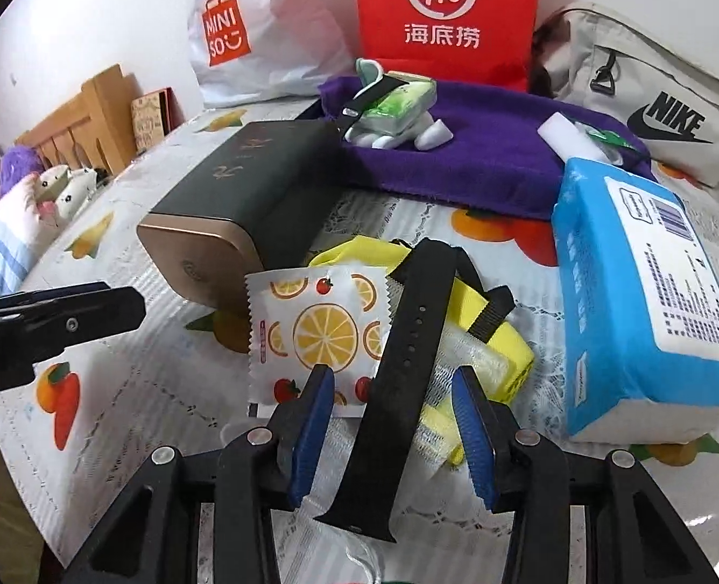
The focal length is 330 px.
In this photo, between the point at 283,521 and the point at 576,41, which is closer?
the point at 283,521

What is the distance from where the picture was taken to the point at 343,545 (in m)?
0.104

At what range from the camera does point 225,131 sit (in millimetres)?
364

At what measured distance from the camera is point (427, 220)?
0.711 ft

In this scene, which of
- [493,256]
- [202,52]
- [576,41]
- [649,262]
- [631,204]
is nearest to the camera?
[649,262]

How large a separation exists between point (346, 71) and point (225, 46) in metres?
0.178

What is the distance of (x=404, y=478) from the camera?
0.379ft

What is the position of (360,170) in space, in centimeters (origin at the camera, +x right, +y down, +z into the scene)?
(-0.1, -8.5, 22.3)

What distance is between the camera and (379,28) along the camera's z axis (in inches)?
13.15

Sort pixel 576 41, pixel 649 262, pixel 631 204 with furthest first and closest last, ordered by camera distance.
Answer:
pixel 576 41 → pixel 631 204 → pixel 649 262

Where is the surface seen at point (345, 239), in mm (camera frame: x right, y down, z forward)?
(-9, -34, 214)

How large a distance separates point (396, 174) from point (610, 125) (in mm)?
283

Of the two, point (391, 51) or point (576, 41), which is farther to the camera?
point (391, 51)

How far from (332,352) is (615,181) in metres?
0.179

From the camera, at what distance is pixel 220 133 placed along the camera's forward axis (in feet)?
1.182

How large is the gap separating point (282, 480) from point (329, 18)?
0.498m

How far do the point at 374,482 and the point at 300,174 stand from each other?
152 mm

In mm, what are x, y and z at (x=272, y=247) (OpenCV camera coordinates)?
(-43, -22, 159)

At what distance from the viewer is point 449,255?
0.495ft

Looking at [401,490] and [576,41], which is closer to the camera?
[401,490]

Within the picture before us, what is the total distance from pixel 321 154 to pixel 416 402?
0.149 meters

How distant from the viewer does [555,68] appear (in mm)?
295

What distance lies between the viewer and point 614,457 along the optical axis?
0.187ft
